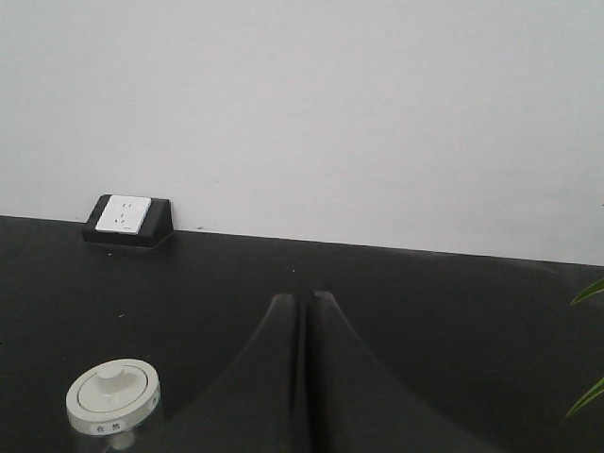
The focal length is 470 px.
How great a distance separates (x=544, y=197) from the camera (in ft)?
2.71

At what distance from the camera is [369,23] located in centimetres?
76.0

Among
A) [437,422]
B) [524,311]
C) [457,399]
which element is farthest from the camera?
[524,311]

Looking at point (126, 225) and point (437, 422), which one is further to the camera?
point (126, 225)

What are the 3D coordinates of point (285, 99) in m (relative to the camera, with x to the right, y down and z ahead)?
(-0.027, -0.202, 0.834)

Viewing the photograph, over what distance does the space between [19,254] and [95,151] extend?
0.787 ft

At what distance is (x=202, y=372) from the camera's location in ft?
1.87

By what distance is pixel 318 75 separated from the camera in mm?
808

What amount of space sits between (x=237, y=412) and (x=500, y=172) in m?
0.84

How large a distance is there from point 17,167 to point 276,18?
638 millimetres

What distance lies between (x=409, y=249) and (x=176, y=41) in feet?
1.89

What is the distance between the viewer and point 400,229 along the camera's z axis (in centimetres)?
89.2

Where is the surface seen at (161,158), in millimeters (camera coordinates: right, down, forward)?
(-275, -107, 923)

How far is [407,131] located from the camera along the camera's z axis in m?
0.82

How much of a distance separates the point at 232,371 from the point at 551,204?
877 millimetres

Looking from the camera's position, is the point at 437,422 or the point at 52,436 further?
the point at 52,436

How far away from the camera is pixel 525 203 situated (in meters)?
0.84

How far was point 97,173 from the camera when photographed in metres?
0.96

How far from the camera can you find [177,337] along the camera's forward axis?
0.64 m

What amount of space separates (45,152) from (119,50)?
0.28 meters

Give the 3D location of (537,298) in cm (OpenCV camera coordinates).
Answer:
(37.4, 13.7, 73.9)

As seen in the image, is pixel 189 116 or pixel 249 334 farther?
pixel 189 116

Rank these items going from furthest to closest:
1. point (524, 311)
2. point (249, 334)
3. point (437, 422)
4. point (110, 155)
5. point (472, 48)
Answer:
point (110, 155), point (472, 48), point (524, 311), point (249, 334), point (437, 422)
